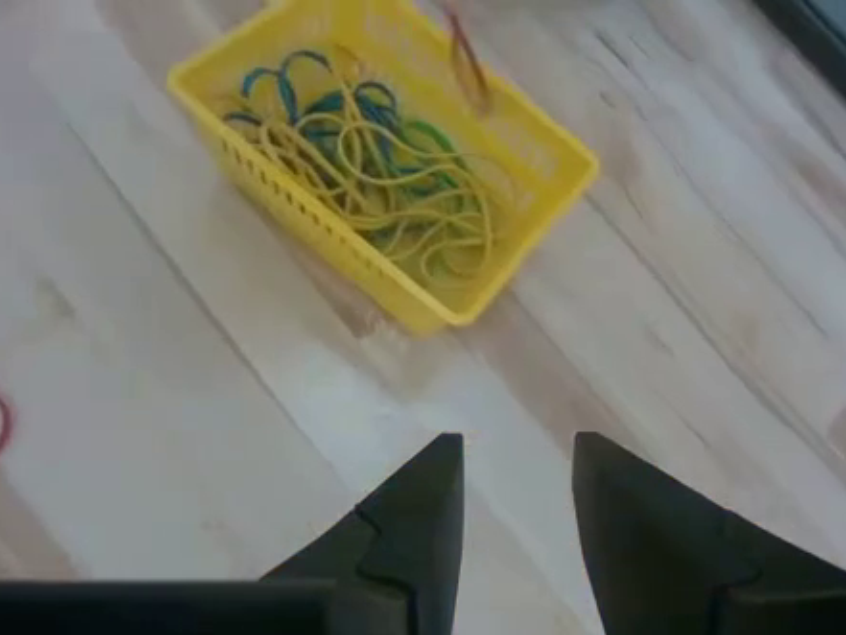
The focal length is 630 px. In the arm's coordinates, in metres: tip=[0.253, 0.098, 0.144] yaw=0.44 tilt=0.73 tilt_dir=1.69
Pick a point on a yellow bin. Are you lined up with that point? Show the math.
Yellow bin: pixel (384, 29)
Spot straight below the gripper: (379, 516)
Error right in the image ≈ -0.014 m
Error up in the image ≈ 0.224 m
Image right, in the arm's axes = (cos(yaw), sin(yaw)) = (cos(0.44), sin(0.44)) = (0.905, 0.426)
Image up, in the arm's axes = (-sin(yaw), cos(yaw)) = (-0.426, 0.905)
Move = error right × image right + error up × image up = -0.014 × (0.905, 0.426) + 0.224 × (-0.426, 0.905) = (-0.108, 0.197) m
Target = tip + move = (0.253, 0.098) + (-0.108, 0.197) = (0.145, 0.295) m
Distance to move = √((-0.108)² + 0.197²) = 0.225 m
Lined up (within 0.02 m)? 0.225 ≥ 0.02, so no
